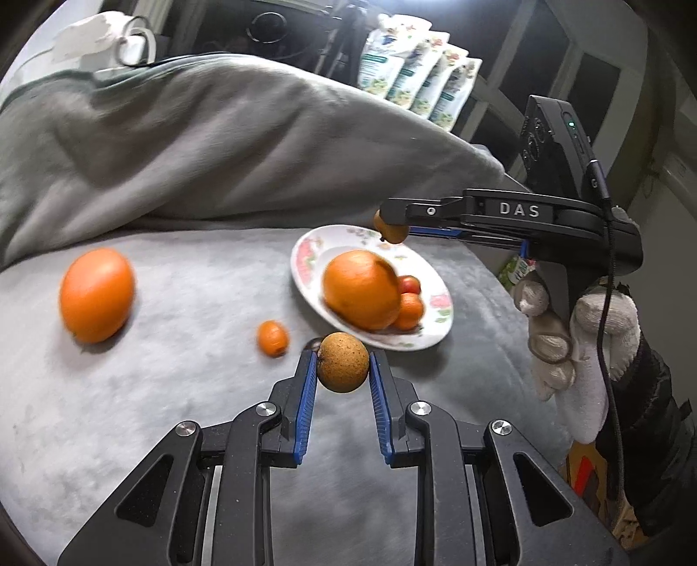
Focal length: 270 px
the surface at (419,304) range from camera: 24.9 cm
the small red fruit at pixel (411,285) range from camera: 28.6 cm
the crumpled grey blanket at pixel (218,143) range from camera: 21.5 cm
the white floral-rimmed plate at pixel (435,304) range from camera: 28.8 cm
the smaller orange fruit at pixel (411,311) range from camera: 24.4 cm
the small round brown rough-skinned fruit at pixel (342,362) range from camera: 12.2 cm
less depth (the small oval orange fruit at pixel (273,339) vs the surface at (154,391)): The surface at (154,391)
